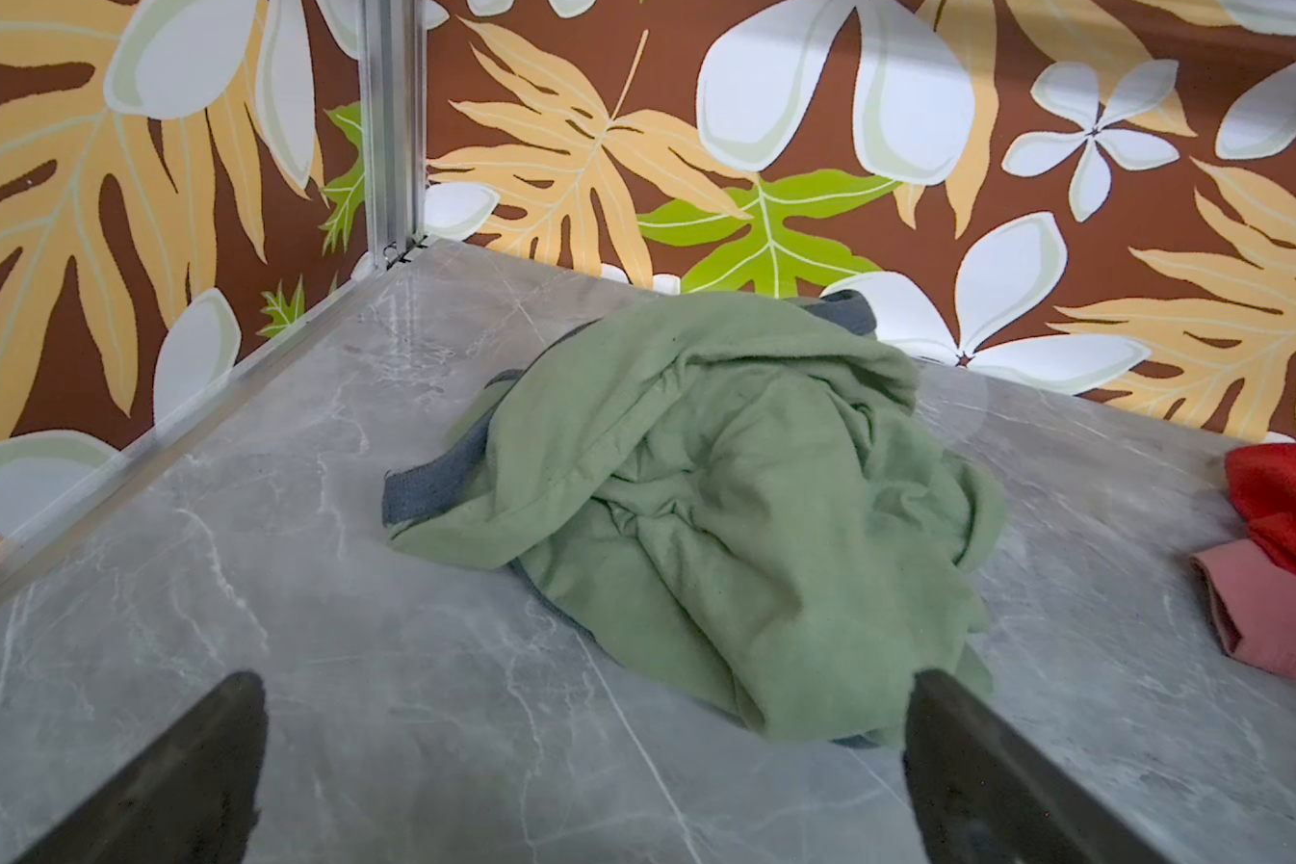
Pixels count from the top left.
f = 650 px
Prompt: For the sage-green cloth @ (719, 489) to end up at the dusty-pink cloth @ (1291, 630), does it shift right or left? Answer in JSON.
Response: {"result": "right"}

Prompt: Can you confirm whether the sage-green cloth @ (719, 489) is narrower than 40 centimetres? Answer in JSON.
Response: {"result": true}

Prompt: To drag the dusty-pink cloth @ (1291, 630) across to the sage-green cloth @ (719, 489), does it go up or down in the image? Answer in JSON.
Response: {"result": "up"}

